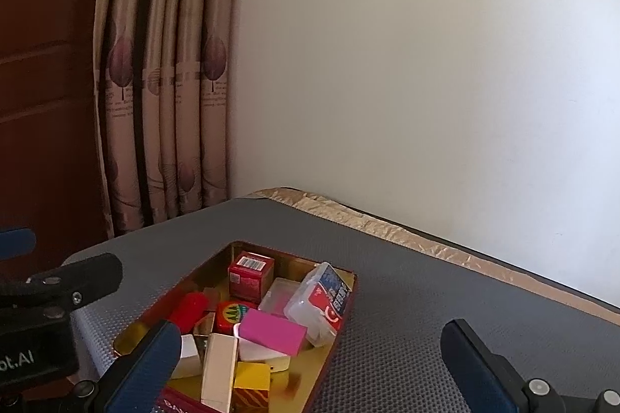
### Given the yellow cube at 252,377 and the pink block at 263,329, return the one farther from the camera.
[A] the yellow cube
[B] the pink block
[B]

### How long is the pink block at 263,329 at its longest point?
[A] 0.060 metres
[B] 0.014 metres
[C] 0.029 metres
[A]

